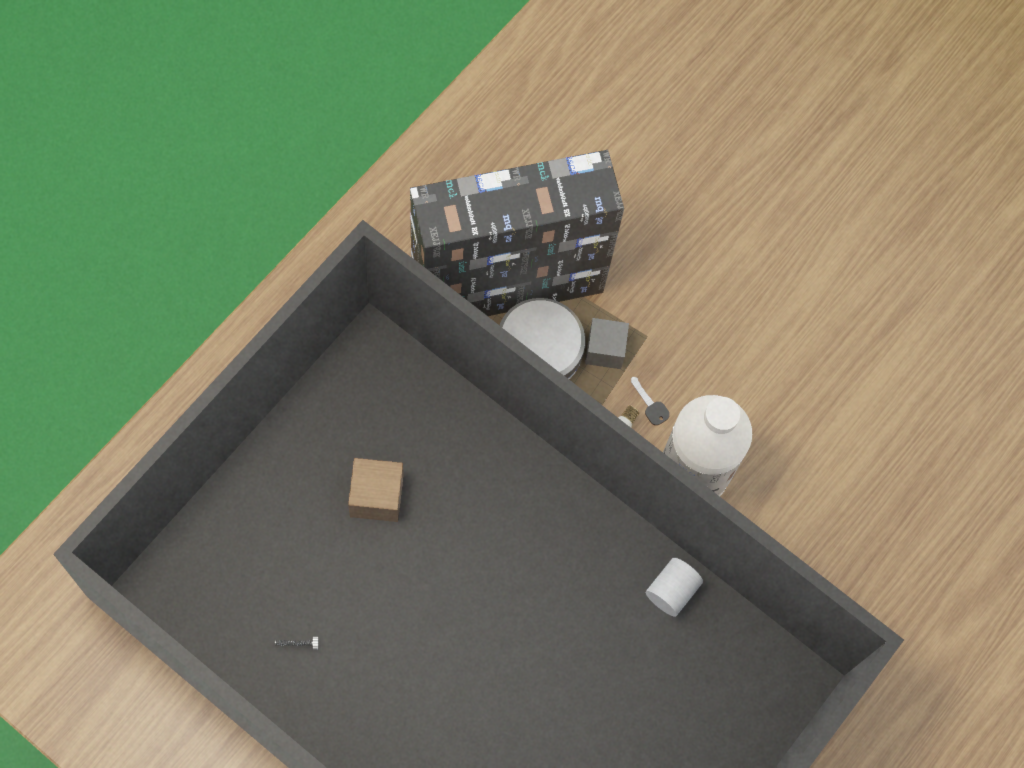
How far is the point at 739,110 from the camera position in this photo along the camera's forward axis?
1.925 m

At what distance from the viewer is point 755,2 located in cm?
196.6

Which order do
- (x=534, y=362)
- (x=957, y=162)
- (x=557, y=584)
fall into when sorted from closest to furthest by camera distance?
(x=534, y=362) < (x=557, y=584) < (x=957, y=162)

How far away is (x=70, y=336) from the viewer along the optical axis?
263.7cm

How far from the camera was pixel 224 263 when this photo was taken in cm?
268.3

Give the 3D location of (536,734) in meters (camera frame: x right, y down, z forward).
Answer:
(0.022, 0.320, 1.708)

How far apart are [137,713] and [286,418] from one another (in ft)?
1.011

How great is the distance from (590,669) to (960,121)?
0.693 meters

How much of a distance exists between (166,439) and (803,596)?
57.0 centimetres

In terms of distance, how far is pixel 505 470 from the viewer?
70.33 inches

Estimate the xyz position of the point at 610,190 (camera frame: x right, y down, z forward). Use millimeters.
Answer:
(87, -172, 1661)

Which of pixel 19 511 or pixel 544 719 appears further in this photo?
pixel 19 511

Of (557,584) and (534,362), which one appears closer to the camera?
(534,362)

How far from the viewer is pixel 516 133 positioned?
1905 mm

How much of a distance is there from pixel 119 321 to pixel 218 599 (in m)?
0.999

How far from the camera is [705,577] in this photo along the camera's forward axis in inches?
69.37

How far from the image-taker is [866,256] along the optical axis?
187.9cm
